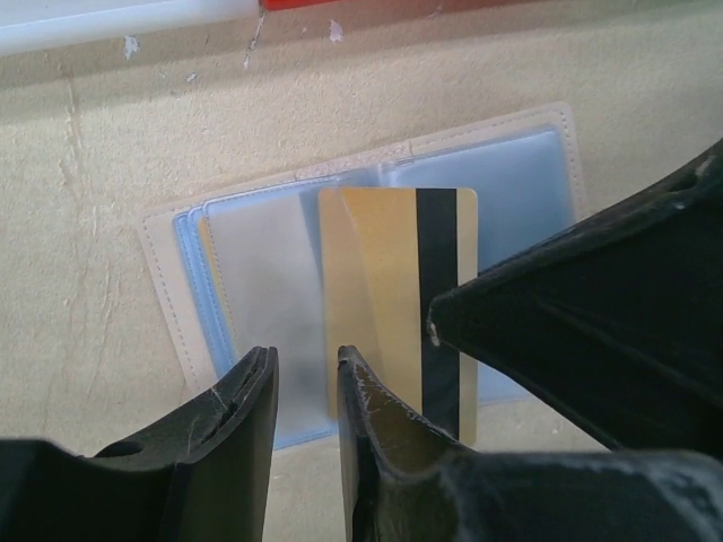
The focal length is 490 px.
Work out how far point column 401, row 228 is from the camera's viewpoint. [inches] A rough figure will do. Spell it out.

Seven inches.

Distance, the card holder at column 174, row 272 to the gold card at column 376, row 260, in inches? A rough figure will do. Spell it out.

Three inches.

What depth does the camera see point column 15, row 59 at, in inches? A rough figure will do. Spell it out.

Six inches.

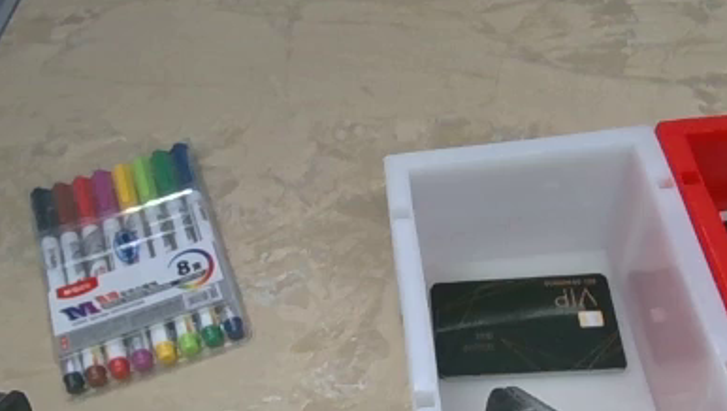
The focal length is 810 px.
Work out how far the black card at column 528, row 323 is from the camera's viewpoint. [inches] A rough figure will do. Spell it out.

Sixteen inches.

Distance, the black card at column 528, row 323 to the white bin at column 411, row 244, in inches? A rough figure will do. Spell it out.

Four inches.

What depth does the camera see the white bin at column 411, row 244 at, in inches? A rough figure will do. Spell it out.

Thirteen inches.

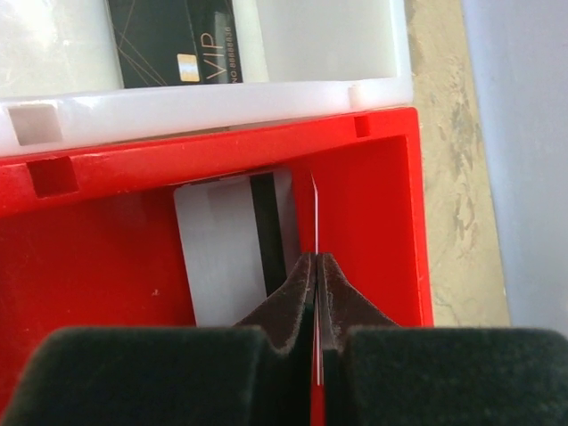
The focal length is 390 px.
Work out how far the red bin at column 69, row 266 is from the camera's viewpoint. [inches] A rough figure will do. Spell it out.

Six inches.

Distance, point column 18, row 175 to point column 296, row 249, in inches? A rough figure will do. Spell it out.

Six inches.

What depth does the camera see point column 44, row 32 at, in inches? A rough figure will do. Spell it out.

Six inches.

